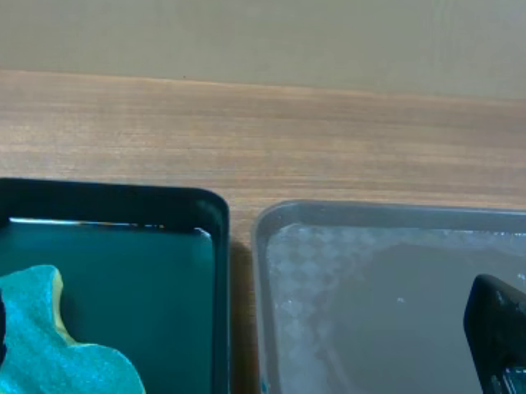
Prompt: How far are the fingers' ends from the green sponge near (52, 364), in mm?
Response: 173 millimeters

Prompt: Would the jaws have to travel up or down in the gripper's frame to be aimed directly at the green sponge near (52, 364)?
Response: down

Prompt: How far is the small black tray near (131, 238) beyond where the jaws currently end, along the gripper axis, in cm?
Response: 20.6 centimeters

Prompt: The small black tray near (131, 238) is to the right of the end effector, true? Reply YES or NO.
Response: NO

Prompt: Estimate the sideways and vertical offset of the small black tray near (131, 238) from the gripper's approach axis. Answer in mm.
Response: 77 millimeters left; 147 millimeters down

